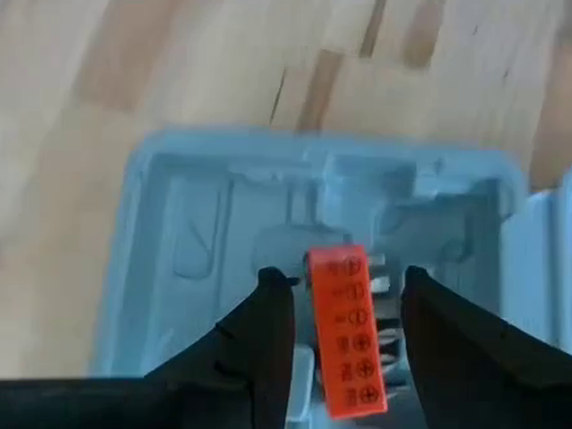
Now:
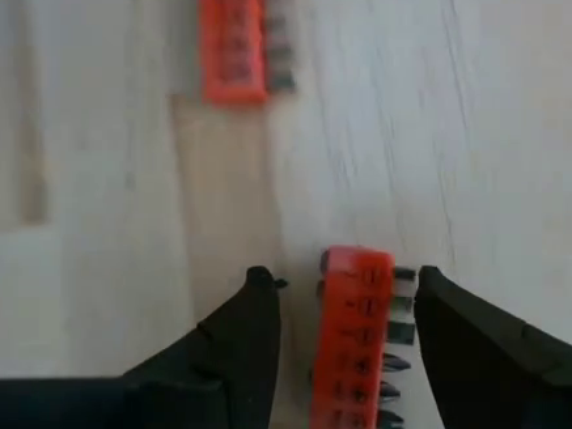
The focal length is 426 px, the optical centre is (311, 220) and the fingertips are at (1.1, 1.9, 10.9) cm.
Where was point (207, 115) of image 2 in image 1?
out of view
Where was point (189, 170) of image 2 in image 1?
[557, 85]
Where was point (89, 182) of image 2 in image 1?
[471, 58]
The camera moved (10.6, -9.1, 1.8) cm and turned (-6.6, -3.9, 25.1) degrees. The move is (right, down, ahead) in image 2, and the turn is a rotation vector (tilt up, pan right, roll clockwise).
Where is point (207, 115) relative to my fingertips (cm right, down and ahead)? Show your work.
Same point in image 1: out of view, so can't triangulate
Depth by eye ≈ 12.7 cm
Right of the camera = (x - centre x) × depth / focal length = (207 - 311) × 12.7 / 426 = -3.1 cm
Down from the camera = (y - centre y) × depth / focal length = (115 - 220) × 12.7 / 426 = -3.1 cm
From the fingertips = (right, down, depth) - fingertips = (-3.1, -3.1, 12.7) - (1.1, 1.9, 10.9) = (-4.2, -5.0, 1.8) cm
Between the fingers? no
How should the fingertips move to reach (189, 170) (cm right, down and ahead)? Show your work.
Same point in image 1: (557, 85)
Lens distortion: small
Corrected for the turn = (557, 85) rotated by (6.6, 3.9, -25.1) degrees = (511, -86)
Shift in x = 511 - 189 = 322 px
Pixels from centre = 511 - 311 = 200 px
Depth = (focal length × move right - pixels from centre × move ahead) / shift = (426 × 10.6 - 200 × 1.8) / 322 = (4515.6 - 360) / 322 = 4155.6 / 322 = 12.9 cm
Right of the camera = (x - centre x) × depth / focal length = (189 - 311) × 12.9 / 426 = -3.7 cm
Down from the camera = (y - centre y) × depth / focal length = (170 - 220) × 12.9 / 426 = -1.5 cm
From the fingertips = (right, down, depth) - fingertips = (-3.7, -1.5, 12.9) - (1.1, 1.9, 10.9) = (-4.8, -3.4, 2.0) cm
Between the fingers? no
